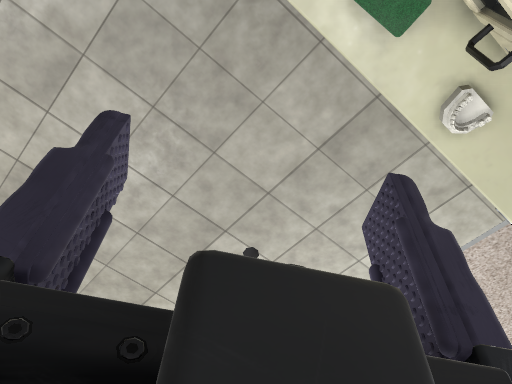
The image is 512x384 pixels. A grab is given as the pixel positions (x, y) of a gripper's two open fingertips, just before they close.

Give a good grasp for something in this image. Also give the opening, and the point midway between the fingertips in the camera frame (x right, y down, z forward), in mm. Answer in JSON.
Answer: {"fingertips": [[439, 129], [487, 93]], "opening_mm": 87, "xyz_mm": [336, -130, 677]}

